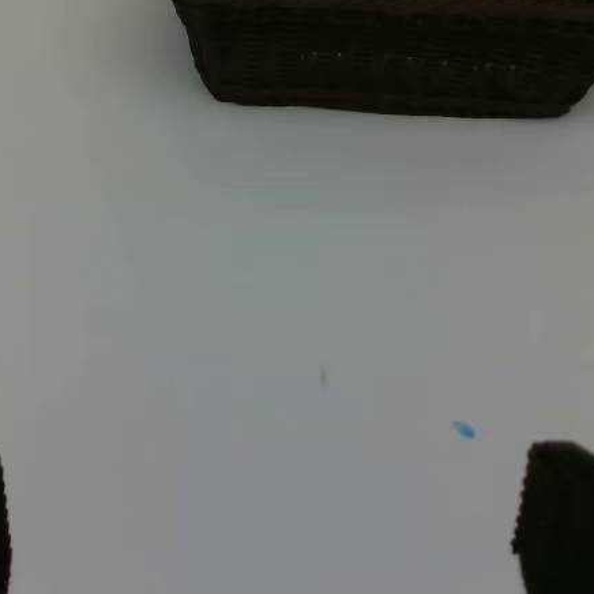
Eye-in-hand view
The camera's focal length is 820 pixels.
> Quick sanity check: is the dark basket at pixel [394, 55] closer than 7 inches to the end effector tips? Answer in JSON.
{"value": false}
